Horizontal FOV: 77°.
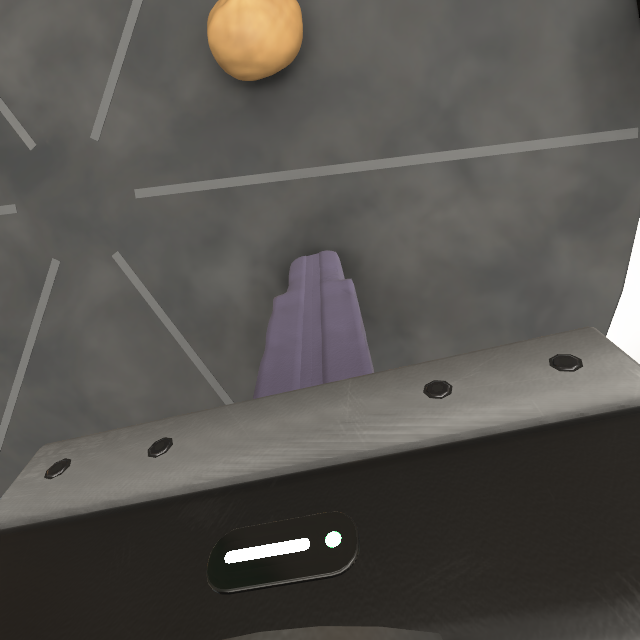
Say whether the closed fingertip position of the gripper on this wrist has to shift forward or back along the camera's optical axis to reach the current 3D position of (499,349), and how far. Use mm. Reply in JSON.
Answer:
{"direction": "back", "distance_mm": 112}

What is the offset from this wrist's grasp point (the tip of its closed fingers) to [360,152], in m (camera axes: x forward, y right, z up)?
(-0.007, 0.018, 0.055)

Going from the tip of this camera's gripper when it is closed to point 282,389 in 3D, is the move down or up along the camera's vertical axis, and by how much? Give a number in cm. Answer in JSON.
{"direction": "down", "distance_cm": 3.6}

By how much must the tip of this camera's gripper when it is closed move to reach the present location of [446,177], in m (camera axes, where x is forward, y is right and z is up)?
(-0.008, 0.055, 0.043)

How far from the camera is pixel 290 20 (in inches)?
5.99

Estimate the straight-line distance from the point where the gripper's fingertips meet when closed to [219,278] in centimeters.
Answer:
4.8

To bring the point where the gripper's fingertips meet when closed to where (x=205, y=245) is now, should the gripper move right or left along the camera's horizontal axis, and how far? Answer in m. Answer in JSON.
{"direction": "left", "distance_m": 0.054}

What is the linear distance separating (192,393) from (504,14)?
0.711 feet

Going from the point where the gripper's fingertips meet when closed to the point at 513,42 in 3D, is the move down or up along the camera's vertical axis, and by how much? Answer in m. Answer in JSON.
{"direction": "up", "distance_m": 0.095}

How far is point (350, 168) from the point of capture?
0.588ft

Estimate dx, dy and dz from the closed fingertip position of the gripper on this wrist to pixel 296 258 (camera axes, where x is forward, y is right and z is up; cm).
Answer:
(0.3, -1.1, 0.9)

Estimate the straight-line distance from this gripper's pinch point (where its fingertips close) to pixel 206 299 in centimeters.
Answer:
5.6

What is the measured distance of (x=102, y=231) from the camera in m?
0.193

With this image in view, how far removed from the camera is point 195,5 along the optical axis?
173 mm

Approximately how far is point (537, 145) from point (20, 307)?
0.253m

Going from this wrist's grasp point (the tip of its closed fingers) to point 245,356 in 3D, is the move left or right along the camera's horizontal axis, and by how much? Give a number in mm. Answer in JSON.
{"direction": "left", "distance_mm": 36}

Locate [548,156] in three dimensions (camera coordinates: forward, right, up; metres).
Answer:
(0.173, 0.097, 0.070)

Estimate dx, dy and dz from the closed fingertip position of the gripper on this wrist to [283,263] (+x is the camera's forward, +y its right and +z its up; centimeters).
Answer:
(0.4, -1.7, 0.7)

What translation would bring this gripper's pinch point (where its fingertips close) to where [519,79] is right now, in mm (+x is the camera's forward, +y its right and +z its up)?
(-16, 83, 81)

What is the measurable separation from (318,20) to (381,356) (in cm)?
14.8
